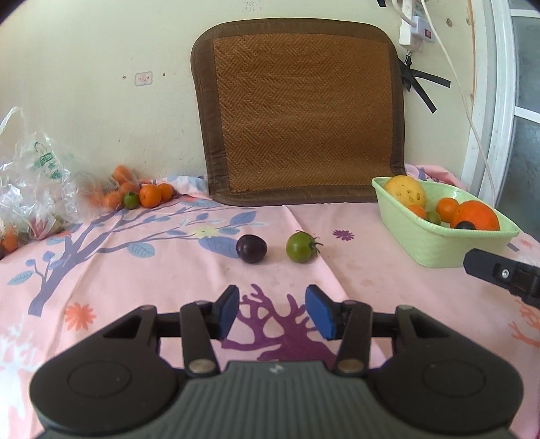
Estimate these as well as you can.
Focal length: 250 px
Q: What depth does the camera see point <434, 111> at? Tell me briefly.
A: 438 millimeters from the camera.
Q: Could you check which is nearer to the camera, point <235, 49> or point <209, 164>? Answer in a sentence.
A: Point <235, 49> is closest.
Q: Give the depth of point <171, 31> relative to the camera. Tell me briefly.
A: Approximately 296 millimeters.
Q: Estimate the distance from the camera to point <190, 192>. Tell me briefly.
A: Roughly 395 millimeters from the viewpoint.
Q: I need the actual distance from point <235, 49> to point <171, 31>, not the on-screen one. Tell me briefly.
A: Straight line: 121 millimeters.
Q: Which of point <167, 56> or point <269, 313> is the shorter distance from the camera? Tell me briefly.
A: Point <269, 313>, I think.
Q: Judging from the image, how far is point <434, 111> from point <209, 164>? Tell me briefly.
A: Straight line: 499 millimeters.
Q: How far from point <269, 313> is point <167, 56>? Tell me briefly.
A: Roughly 422 millimeters in a straight line.
